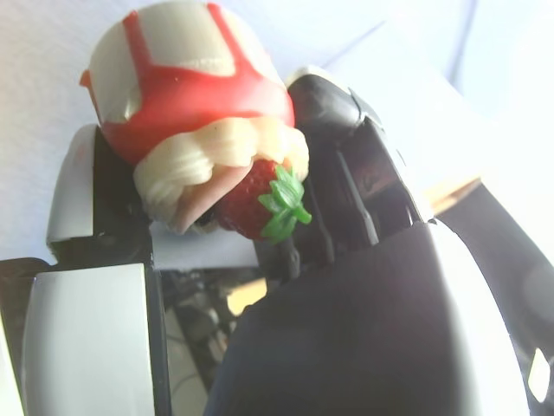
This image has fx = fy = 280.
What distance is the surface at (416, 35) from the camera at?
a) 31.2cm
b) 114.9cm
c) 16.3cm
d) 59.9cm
a
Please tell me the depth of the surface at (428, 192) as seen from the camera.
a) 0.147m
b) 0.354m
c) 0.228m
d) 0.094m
c
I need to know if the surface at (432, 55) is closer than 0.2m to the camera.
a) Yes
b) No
b
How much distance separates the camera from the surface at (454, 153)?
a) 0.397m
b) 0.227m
b
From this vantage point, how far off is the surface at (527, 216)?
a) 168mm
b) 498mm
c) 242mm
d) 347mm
b
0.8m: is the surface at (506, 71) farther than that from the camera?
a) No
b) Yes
a
